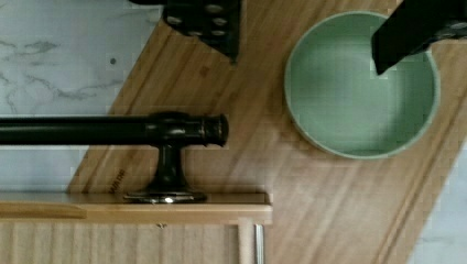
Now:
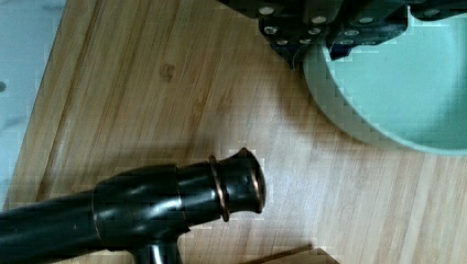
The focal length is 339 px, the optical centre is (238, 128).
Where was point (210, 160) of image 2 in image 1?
[204, 115]
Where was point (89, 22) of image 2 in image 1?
[169, 35]
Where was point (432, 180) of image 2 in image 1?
[352, 175]
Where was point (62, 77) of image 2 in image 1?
[147, 62]
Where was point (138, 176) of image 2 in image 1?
[169, 114]
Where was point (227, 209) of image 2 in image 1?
[205, 140]
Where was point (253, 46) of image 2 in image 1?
[258, 67]
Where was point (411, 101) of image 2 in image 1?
[349, 121]
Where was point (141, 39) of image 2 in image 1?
[195, 50]
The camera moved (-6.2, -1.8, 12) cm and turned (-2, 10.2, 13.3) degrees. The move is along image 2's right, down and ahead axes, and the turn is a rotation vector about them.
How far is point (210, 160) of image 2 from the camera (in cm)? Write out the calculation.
In image 1: (204, 115)
Lens distortion: small
With the camera's turn undone = (204, 115) rotated by (2, -10.2, -13.3) degrees = (138, 118)
Parallax in x = 138 - 210 = -72 px
Pixels from centre = 138 - 238 = -100 px
Depth = (focal length × move right - pixels from centre × move ahead) / parallax = (339 × (-6.2) - (-100) × 12) / (-72) = (-2101.8 - (-1200)) / (-72) = -901.8 / (-72) = 12.5 cm
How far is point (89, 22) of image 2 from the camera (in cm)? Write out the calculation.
In image 1: (169, 35)
Lens distortion: small
With the camera's turn undone = (169, 35) rotated by (2, -10.2, -13.3) degrees = (80, 43)
Parallax in y = 43 - 22 = 21 px
Pixels from centre = 43 - 128 = -85 px
Depth = (focal length × move down - pixels from centre × move ahead) / parallax = (339 × (-1.8) - (-85) × 12) / 21 = (-610.2 - (-1020)) / 21 = 409.8 / 21 = 19.5 cm
